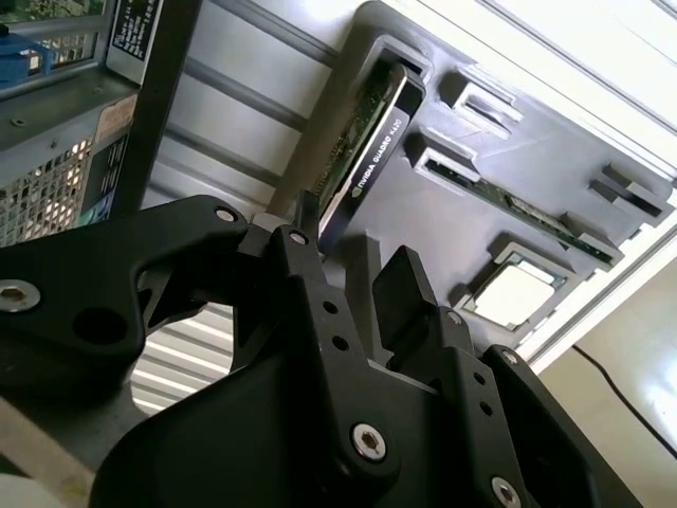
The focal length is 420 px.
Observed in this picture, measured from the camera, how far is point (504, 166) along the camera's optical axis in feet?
0.81

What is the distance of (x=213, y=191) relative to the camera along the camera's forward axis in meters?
0.26

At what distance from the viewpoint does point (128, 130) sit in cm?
22.2

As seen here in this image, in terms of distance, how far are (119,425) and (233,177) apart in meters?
0.21

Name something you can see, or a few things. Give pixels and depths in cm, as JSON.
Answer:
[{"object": "gpu", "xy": [370, 149], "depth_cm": 16.8}]

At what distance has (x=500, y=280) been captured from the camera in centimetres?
27.3

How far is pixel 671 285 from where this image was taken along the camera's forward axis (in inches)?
54.05

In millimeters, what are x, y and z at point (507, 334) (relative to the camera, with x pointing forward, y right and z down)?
(317, 129, 62)

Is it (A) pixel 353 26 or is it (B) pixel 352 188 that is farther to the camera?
(A) pixel 353 26

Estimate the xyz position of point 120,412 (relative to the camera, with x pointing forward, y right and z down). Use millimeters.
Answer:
(64, -33, 24)

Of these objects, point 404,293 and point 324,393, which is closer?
point 324,393

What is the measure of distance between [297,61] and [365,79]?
54 millimetres

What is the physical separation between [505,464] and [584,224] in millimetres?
237

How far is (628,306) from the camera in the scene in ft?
4.64

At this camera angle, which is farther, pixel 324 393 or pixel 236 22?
pixel 236 22

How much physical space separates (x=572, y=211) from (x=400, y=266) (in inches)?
6.72

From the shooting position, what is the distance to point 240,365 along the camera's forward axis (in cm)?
9.7

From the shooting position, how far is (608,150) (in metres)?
0.24
